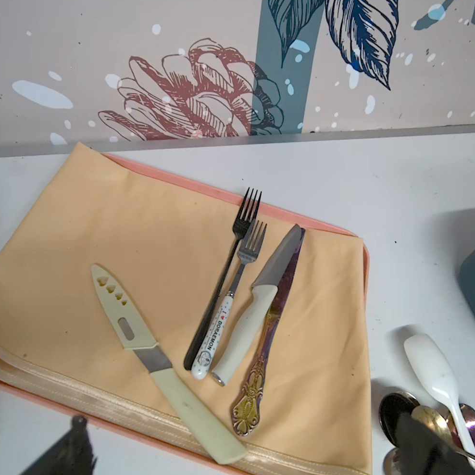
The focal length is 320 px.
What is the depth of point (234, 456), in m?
0.270
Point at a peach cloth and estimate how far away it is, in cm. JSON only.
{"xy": [108, 216], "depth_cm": 38.2}
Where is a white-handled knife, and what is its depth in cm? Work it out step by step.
Position in the image: (210, 432)
Edge pixels: (92, 276), (233, 461)
Size in the image = sqrt((233 - 92)^2 + (461 - 276)^2) = 233 px
True size ≈ 21.6 cm
Depth = focal length * true size / size in the image = 320 * 21.6 / 233 = 29.7 cm
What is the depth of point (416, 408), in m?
0.303
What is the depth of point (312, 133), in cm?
53.2
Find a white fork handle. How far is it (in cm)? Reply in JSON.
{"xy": [214, 336], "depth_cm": 31.8}
